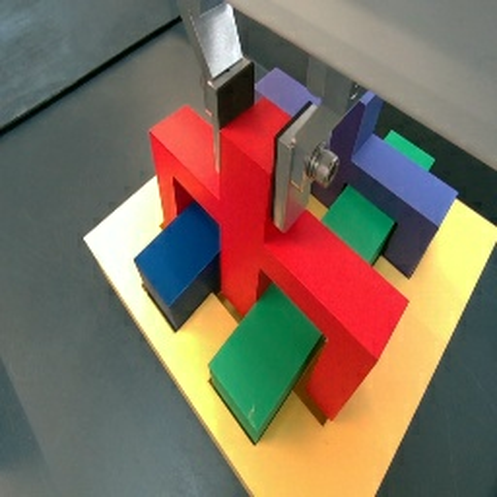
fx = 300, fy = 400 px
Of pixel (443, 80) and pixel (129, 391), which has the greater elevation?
Pixel (443, 80)
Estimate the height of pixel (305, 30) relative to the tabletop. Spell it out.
Twenty centimetres
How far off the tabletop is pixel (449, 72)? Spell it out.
Twenty-one centimetres
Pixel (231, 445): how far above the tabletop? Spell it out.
Five centimetres
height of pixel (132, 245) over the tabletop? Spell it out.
Five centimetres
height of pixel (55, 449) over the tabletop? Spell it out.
Zero centimetres
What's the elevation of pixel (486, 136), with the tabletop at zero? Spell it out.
Twenty centimetres
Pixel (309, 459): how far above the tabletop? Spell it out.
Five centimetres
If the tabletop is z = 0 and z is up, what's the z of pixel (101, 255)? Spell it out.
Five centimetres
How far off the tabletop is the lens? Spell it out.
Twenty-four centimetres
